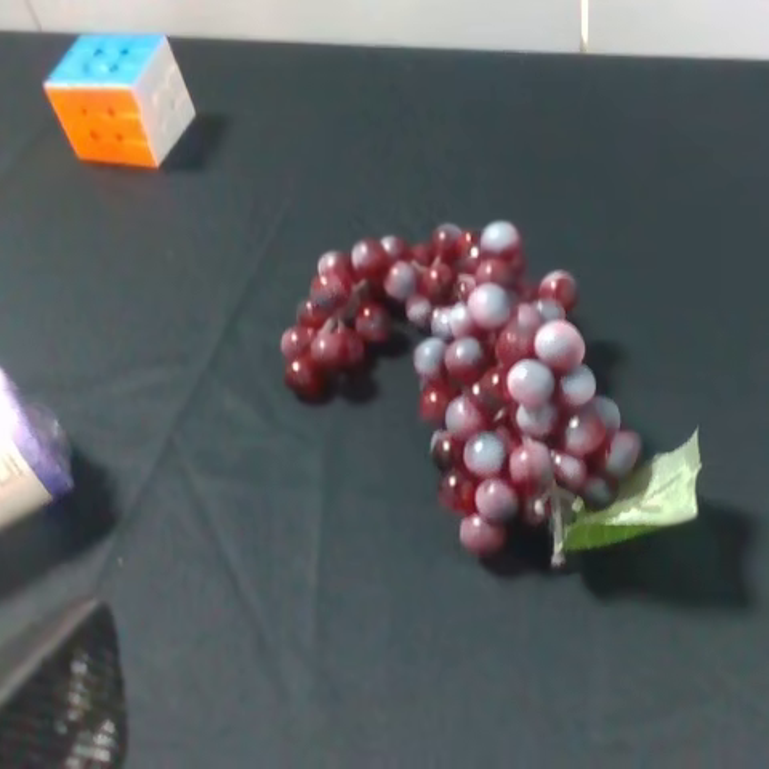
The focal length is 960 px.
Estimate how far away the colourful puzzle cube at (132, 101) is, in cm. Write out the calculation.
Real span ≈ 7.7 cm
Endpoints: (50, 101), (191, 101)
Apparent span = 191 − 50 = 141 px
Depth = focal length × real span / apparent span = 960 × 7.7 / 141 = 52.4 cm
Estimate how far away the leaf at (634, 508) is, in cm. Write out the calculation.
Real span ≈ 6.0 cm
Endpoints: (566, 547), (697, 473)
Apparent span = √((697 − 566)² + (547 − 473)²) = 150 px
Depth = focal length × real span / apparent span = 960 × 6.0 / 150 = 38.4 cm
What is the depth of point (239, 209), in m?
0.542
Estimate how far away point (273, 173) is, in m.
0.557
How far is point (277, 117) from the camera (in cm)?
58.8
